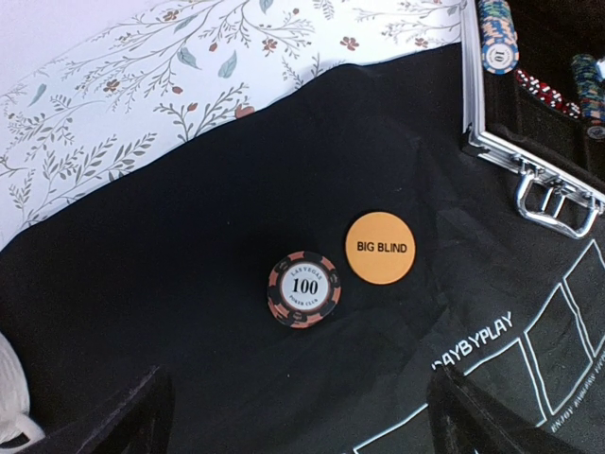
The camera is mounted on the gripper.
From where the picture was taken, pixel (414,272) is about 21.0 cm away.
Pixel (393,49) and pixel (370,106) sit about 7.8 cm from each other.
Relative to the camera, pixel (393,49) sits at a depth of 25.6 cm.
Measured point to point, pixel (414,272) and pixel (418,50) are 20.4 cm apart.
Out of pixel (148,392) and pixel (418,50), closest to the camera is pixel (148,392).
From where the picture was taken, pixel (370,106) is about 23.3 cm away.
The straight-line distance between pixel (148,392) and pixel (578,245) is 34.0 cm.
